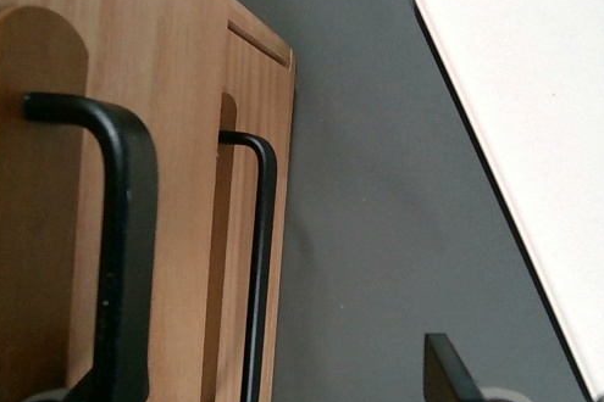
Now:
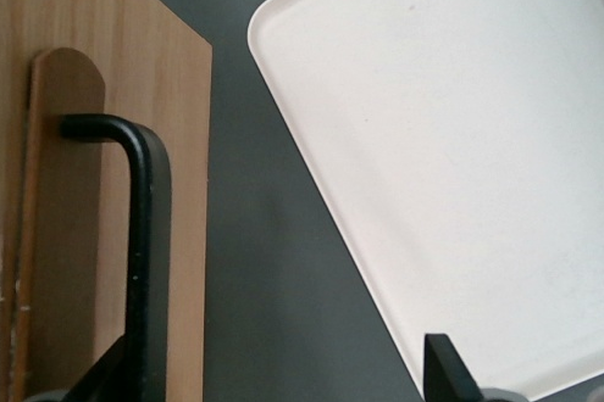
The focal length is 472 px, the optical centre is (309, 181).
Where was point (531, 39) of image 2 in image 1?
out of view
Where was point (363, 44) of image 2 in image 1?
[557, 2]
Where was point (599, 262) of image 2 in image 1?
out of view
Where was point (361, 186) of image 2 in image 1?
[542, 172]
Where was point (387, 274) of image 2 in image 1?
[565, 275]
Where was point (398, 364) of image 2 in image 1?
[568, 376]
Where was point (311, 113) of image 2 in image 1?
[485, 82]
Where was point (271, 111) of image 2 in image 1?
[434, 76]
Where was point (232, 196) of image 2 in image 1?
[380, 172]
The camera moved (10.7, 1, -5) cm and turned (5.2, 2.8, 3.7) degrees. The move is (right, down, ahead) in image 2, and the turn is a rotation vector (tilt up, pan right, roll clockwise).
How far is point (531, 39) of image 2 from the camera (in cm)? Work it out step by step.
Same point in image 1: out of view, so can't triangulate
Depth by eye ~ 36.9 cm
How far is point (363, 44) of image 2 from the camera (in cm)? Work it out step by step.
Same point in image 1: (557, 2)
Lens distortion: small
Corrected for the turn = (557, 2) rotated by (-5.2, -2.8, -3.7) degrees = (511, 39)
Disparity in x = 511 - 363 = 148 px
Pixels from centre = 511 - 309 = 202 px
Depth = (focal length * move right - pixels from centre * move ahead) / disparity = (472 * 10.7 - 202 * (-5)) / 148 = (5050.4 - (-1010)) / 148 = 6060.4 / 148 = 40.9 cm
